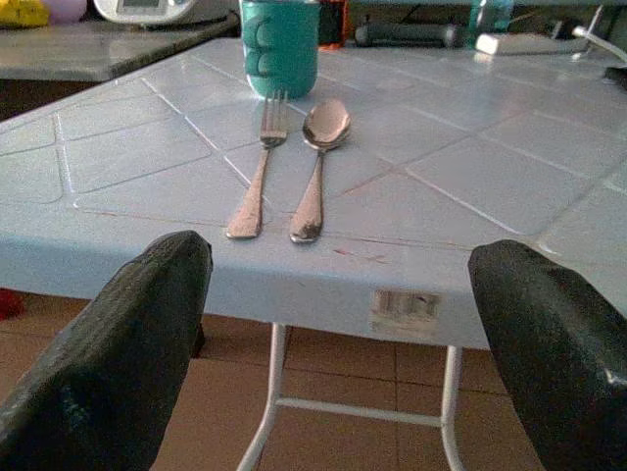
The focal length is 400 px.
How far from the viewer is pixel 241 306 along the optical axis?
0.672 feet

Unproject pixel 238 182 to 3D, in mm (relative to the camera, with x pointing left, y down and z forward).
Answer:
(49, -32, 265)

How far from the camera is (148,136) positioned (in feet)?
1.101

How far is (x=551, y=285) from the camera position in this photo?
0.074 m

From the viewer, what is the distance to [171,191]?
0.832ft

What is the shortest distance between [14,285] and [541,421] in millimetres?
264

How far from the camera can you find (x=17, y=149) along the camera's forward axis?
1.021 feet

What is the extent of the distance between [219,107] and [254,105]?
1.37 inches

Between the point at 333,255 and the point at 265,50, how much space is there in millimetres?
266

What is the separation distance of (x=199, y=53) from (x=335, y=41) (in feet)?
0.774

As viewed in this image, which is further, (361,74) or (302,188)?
(361,74)

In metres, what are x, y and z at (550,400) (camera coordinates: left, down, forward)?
(-0.042, 0.030, 0.069)

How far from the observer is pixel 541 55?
0.654 meters

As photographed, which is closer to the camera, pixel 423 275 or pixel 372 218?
pixel 423 275

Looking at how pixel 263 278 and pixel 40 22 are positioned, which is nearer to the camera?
pixel 263 278

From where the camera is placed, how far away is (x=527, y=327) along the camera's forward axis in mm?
76

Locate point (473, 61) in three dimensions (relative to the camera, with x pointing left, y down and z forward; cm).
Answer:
(-24.7, -25.8, 61.0)

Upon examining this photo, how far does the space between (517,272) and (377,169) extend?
206 millimetres

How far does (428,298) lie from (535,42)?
2.177 ft

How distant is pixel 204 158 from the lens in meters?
0.296

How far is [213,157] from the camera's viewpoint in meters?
0.298

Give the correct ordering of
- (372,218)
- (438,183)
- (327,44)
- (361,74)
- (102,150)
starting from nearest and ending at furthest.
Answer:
1. (372,218)
2. (438,183)
3. (102,150)
4. (361,74)
5. (327,44)

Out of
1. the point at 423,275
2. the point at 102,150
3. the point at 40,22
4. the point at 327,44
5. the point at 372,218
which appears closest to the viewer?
the point at 423,275
